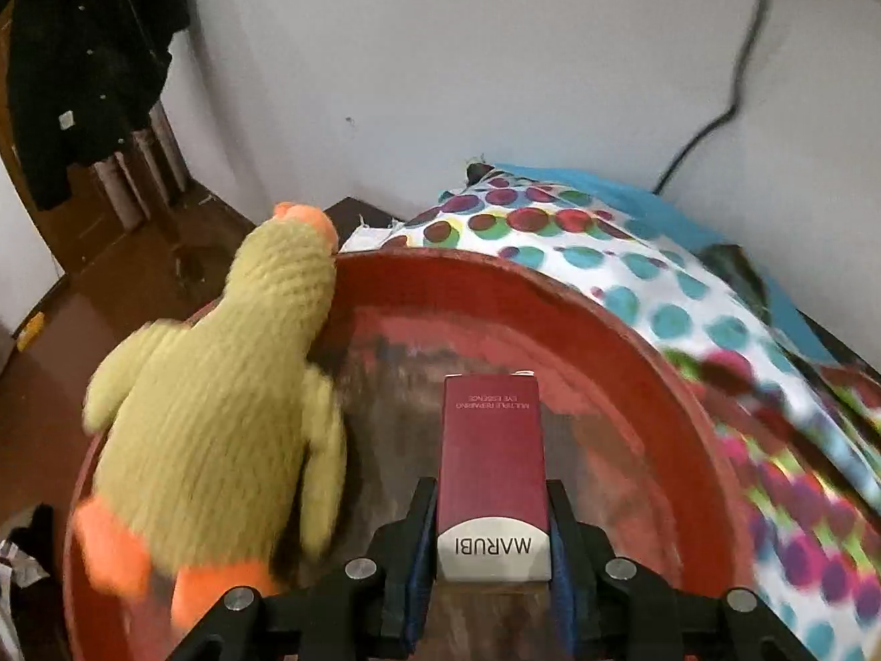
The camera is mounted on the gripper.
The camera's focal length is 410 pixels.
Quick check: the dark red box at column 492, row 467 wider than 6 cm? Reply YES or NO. NO
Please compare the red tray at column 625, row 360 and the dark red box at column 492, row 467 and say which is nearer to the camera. The dark red box
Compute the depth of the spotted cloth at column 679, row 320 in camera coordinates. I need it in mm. Approximately 209 mm
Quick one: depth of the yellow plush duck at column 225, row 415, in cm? Approximately 13.2 cm
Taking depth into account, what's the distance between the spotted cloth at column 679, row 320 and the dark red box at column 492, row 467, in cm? Approximately 15.7 cm
